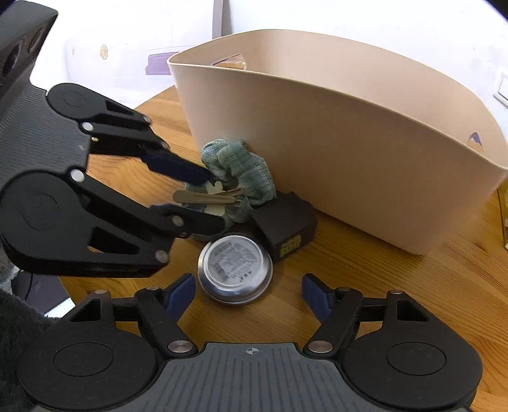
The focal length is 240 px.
After a horizontal flip (left swapped with right), which half of the image would the part of the tub seen at [350, 152] be in, right or left?
Answer:
left
If this photo were flipped left-to-right, on which side would the tub seen at [350, 152] appear, left or right?
Answer:
left
